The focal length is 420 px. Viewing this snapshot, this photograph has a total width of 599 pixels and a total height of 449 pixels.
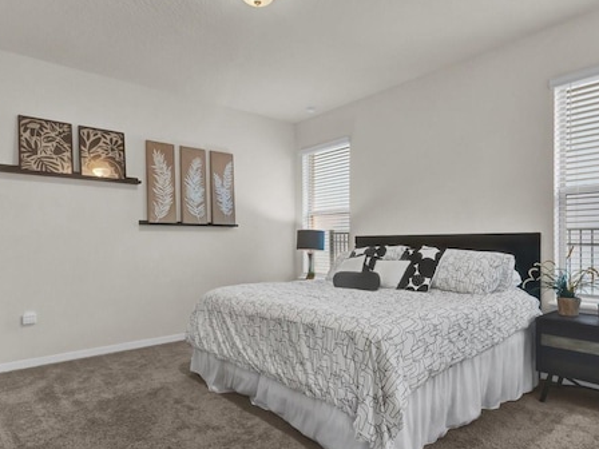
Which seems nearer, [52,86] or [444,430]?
[444,430]

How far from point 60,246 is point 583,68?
4.54m

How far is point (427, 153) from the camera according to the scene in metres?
4.01

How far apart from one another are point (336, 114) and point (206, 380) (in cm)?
335

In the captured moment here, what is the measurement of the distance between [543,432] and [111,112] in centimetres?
440

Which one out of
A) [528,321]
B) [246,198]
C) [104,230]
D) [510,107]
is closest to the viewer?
[528,321]

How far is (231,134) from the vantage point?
16.7ft

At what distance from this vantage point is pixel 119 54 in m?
3.70

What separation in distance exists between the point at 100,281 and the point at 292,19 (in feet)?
9.74

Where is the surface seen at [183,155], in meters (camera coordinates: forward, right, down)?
(4.64, -1.25, -0.75)

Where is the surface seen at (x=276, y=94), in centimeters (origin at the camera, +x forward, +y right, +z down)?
(460, -24, -141)

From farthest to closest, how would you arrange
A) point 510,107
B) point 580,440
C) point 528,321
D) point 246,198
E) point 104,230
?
point 246,198 → point 104,230 → point 510,107 → point 528,321 → point 580,440

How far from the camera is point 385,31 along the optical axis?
3.20 metres

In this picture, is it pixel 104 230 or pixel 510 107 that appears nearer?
pixel 510 107

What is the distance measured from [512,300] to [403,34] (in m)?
2.15

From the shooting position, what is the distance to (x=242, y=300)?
9.25 feet

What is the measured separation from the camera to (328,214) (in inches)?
207

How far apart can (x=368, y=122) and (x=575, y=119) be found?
2097 mm

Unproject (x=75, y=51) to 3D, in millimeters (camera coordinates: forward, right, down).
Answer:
(3666, -1876, -1455)

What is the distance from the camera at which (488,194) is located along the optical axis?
11.5 feet

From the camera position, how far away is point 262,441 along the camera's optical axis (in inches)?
87.3

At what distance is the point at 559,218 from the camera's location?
3056mm

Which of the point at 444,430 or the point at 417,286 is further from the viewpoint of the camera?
the point at 417,286
